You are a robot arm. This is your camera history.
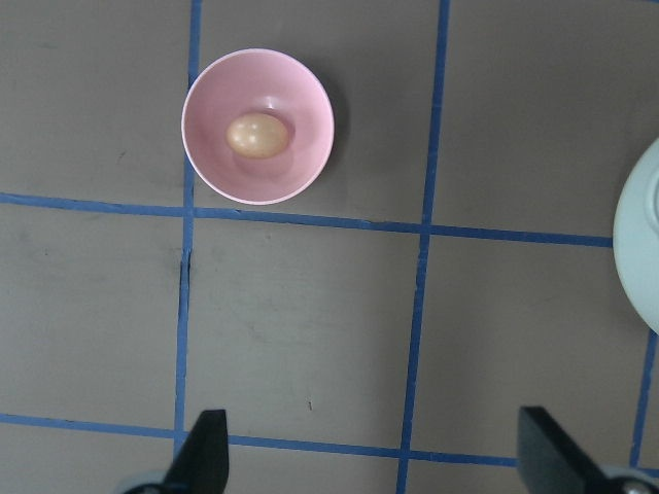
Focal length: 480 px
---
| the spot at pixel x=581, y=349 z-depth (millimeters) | 487 |
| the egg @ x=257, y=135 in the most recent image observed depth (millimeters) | 440 |
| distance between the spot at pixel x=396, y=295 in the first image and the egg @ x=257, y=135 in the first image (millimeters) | 209 |
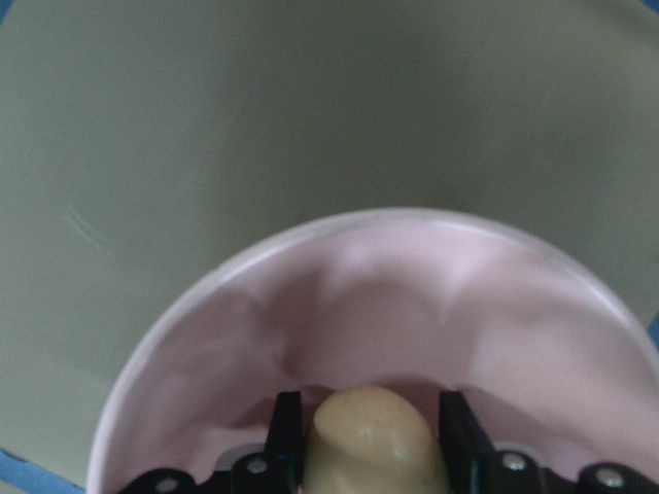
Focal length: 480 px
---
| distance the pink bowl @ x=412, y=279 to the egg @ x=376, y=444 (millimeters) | 44 |
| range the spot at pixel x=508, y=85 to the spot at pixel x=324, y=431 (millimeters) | 119 |
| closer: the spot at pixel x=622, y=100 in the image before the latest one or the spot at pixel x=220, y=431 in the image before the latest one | spot at pixel x=220, y=431 in the image before the latest one |
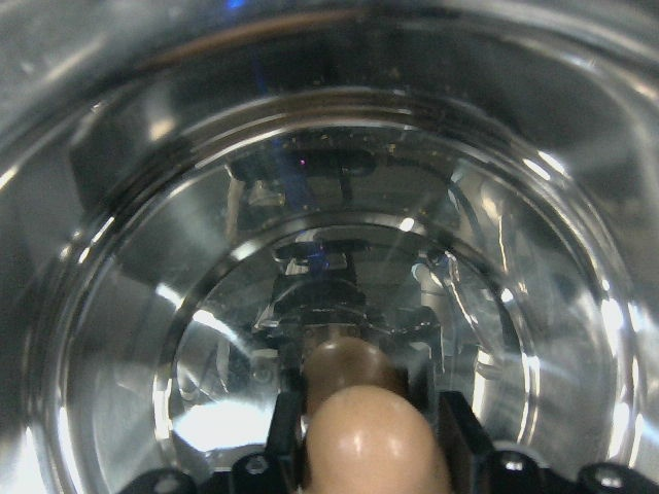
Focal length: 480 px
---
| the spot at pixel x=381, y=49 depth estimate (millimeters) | 109 |
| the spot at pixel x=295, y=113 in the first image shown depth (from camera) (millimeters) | 464 |
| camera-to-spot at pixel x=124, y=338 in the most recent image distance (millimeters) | 160 |
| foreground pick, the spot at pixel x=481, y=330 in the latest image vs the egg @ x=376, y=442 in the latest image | egg @ x=376, y=442 in the latest image |
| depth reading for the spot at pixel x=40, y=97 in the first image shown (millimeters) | 477 |
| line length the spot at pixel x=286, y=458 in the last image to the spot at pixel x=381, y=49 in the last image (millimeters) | 100 |
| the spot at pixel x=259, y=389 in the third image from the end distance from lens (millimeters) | 502 |
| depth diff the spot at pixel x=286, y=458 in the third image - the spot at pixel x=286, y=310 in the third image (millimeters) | -55 |
